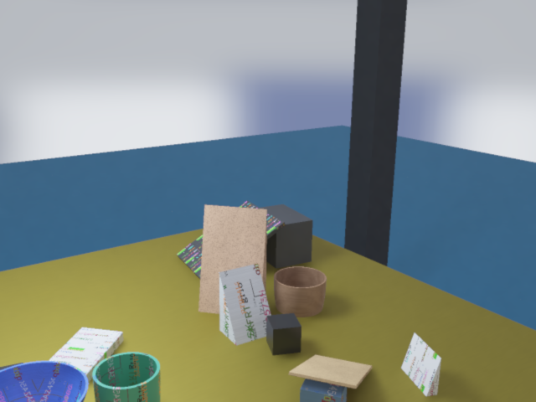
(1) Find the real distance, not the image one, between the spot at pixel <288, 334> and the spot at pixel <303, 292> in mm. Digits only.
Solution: 115
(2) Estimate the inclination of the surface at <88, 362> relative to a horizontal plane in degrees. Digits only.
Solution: 0
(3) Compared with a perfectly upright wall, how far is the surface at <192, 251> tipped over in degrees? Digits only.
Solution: 60
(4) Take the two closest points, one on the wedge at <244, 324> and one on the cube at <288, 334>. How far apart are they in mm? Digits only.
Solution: 12
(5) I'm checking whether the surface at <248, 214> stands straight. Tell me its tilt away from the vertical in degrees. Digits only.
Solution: 14
